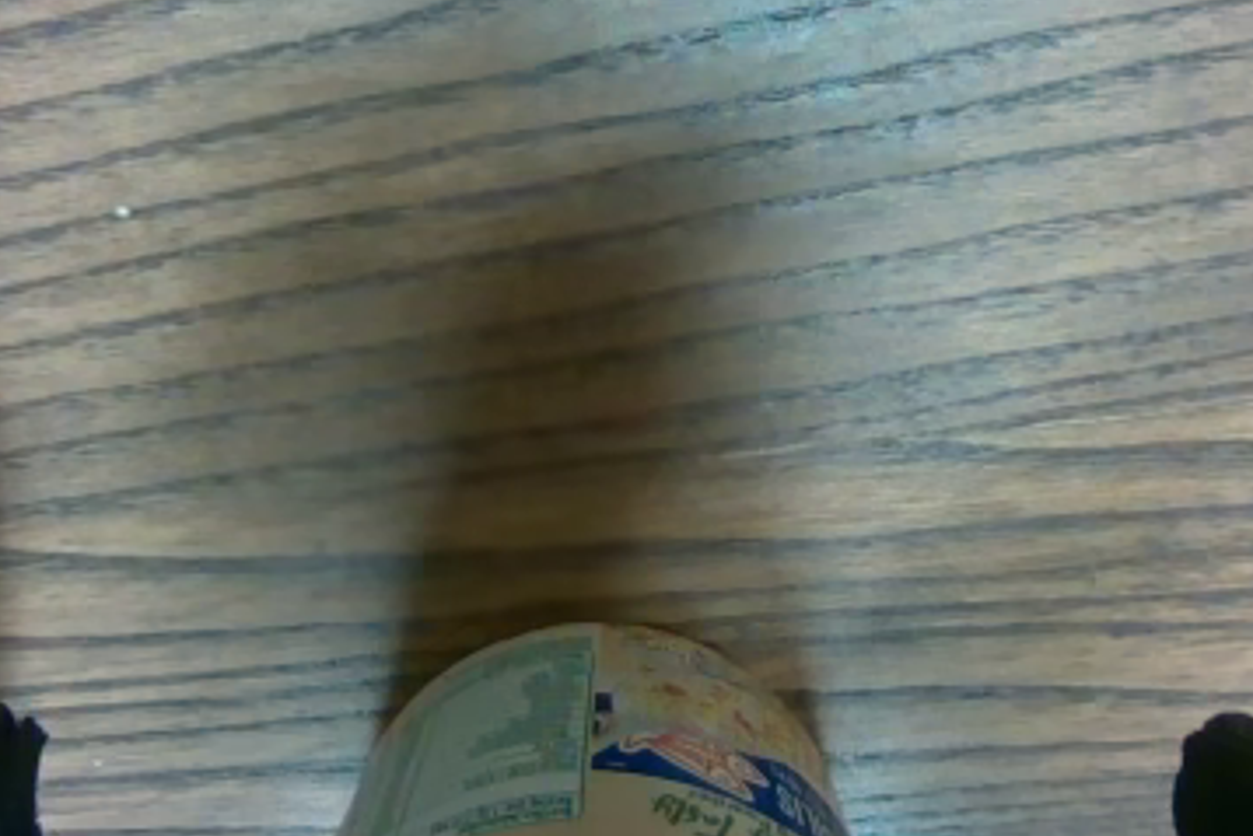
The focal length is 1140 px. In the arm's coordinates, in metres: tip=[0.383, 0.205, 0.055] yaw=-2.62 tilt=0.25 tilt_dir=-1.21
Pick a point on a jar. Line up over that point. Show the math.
Jar: pixel (596, 834)
Where the gripper would land: (621, 531)
Offset right in the picture ~ -0.003 m
Offset up in the picture ~ -0.015 m
Picture right, in the arm's axes = (cos(yaw), sin(yaw)) = (cos(-2.62), sin(-2.62)) = (-0.867, -0.498)
Picture up, in the arm's axes = (-sin(yaw), cos(yaw)) = (0.498, -0.867)
Move = offset right * picture right + offset up * picture up = -0.003 * (-0.867, -0.498) + (-0.015) * (0.498, -0.867) = (-0.005, 0.014) m
Target = tip + move = (0.383, 0.205) + (-0.005, 0.014) = (0.378, 0.219) m
Length of the move = sqrt((-0.005)**2 + 0.014**2) = 0.015 m
Already lined up (within 0.02 m)? 0.015 < 0.02, so yes
